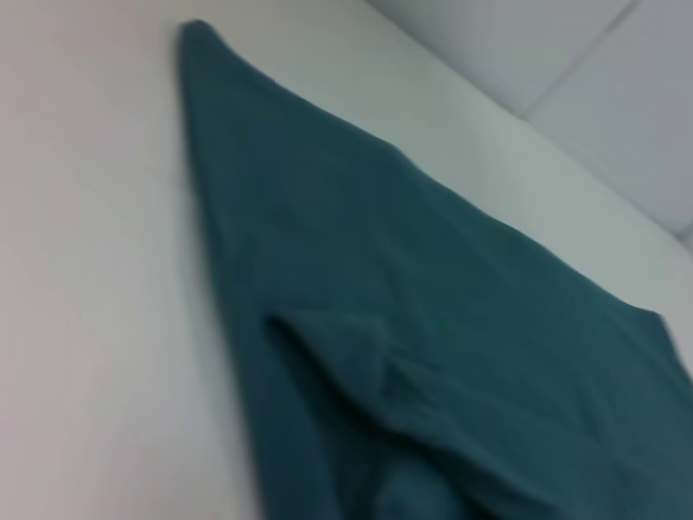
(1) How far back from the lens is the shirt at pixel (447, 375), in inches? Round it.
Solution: Its depth is about 15 inches.
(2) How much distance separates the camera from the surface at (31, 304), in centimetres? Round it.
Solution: It's 23 centimetres away.
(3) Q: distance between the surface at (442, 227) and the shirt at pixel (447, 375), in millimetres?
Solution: approx 164 millimetres
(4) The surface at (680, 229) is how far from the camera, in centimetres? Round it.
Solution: It's 116 centimetres away.
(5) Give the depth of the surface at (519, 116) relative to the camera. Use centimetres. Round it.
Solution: It's 97 centimetres away.
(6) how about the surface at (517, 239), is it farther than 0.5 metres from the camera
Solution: Yes.
